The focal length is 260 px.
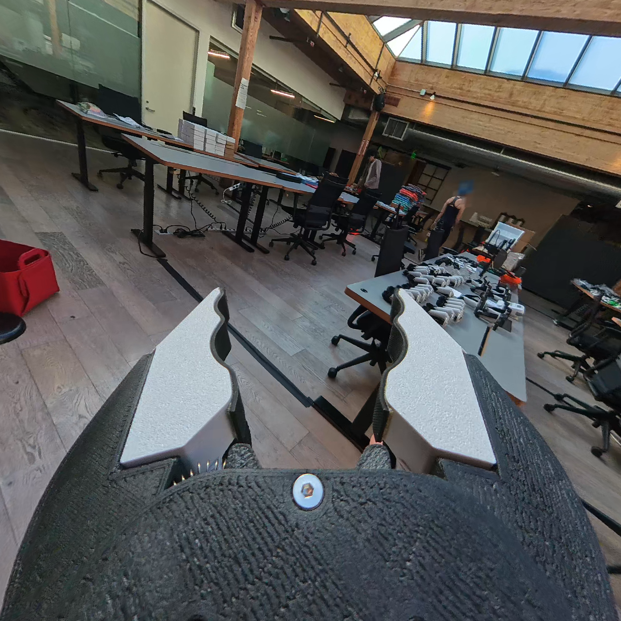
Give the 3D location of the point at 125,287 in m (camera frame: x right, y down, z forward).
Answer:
(-1.327, -0.163, 1.867)

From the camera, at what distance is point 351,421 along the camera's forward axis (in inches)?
60.40

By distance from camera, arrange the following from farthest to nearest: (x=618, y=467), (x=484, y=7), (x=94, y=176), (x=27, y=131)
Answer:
(x=27, y=131) > (x=94, y=176) > (x=484, y=7) > (x=618, y=467)

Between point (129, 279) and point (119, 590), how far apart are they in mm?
2346

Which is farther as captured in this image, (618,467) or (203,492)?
(618,467)

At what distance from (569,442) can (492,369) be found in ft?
6.37

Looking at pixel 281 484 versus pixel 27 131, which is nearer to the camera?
pixel 281 484

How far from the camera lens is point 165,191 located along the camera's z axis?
402.4 centimetres

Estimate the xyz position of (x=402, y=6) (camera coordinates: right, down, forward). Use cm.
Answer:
(104.3, -345.2, 296.3)

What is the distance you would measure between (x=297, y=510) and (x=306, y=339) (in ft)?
6.62

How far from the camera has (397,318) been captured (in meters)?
0.11

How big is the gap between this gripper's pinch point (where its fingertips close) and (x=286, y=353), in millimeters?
1728

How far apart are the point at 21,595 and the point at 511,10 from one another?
14.056 ft

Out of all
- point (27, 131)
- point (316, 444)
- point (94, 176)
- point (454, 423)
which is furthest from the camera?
point (27, 131)

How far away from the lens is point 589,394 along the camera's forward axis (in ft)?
9.65

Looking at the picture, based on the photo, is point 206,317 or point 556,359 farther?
point 556,359

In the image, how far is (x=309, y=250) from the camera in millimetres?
3483

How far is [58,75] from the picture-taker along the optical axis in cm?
398.2

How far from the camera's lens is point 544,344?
154.41 inches

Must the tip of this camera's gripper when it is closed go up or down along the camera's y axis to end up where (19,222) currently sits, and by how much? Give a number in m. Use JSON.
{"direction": "up", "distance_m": 0.695}

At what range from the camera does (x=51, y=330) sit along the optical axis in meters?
1.39

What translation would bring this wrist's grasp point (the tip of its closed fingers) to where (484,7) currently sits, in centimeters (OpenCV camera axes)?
(173.3, -300.1, 244.3)

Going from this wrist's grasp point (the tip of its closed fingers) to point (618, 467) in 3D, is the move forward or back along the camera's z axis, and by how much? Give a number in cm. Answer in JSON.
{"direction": "forward", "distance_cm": 184.6}

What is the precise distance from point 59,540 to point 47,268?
80.33 inches

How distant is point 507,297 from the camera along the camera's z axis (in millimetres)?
1834

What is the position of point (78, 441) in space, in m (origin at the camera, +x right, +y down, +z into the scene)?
(-0.056, 0.032, 0.063)

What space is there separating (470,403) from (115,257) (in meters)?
2.67
